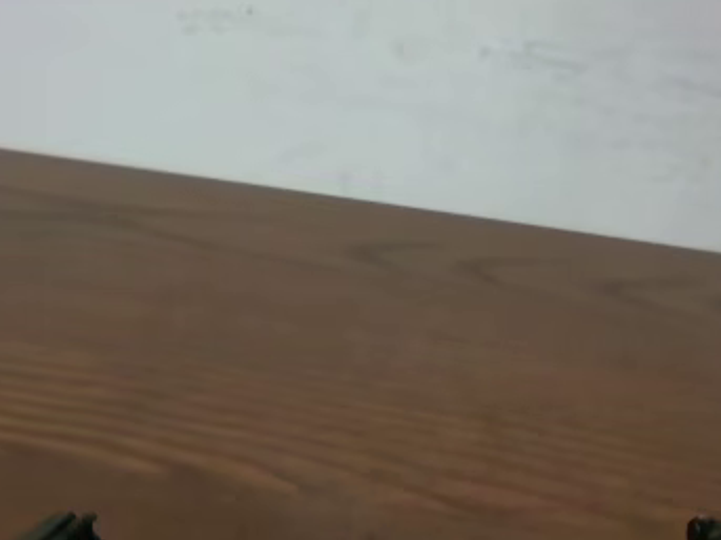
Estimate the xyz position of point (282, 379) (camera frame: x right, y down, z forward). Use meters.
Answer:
(-0.043, 0.063, 0.390)

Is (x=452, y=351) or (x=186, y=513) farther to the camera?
(x=452, y=351)

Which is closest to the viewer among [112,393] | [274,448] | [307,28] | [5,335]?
[274,448]

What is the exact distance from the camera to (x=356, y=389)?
1.268ft

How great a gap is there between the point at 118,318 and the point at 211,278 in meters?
0.073

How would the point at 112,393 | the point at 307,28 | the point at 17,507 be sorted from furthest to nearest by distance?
the point at 307,28 → the point at 112,393 → the point at 17,507

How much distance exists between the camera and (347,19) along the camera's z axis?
558 mm

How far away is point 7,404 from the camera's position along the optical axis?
1.147ft

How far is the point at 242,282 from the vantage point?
1.565 feet

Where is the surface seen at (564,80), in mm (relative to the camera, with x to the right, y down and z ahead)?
(169, -156, 563)

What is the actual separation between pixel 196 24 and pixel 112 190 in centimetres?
15.1

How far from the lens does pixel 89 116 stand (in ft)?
2.013

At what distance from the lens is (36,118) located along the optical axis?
24.38 inches

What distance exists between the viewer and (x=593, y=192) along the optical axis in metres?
0.603

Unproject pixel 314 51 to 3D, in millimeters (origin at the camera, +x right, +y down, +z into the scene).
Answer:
(-36, -177, 571)

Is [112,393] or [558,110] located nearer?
[112,393]

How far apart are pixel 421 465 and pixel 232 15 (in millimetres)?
398

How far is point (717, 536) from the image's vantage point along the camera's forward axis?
3.23 inches

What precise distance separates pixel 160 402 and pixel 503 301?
0.250 meters

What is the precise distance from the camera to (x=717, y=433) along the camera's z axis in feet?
1.256

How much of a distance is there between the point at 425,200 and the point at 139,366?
1.043 ft

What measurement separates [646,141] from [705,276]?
0.416 ft

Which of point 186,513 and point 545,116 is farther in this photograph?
point 545,116
